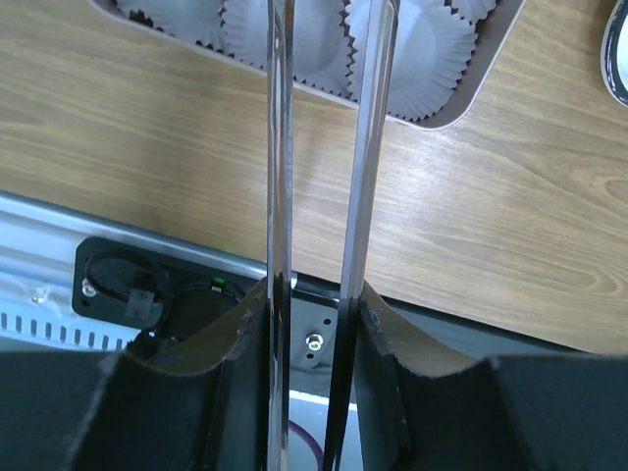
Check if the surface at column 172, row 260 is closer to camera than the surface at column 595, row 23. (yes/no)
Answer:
no
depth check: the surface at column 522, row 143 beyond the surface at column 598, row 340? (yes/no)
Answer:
no
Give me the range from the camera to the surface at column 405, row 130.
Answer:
approx. 0.245 meters
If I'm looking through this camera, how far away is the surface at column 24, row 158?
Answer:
approx. 0.243 meters
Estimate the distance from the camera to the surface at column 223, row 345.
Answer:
approx. 0.081 meters
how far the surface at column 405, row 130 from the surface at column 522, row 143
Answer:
approx. 0.080 meters
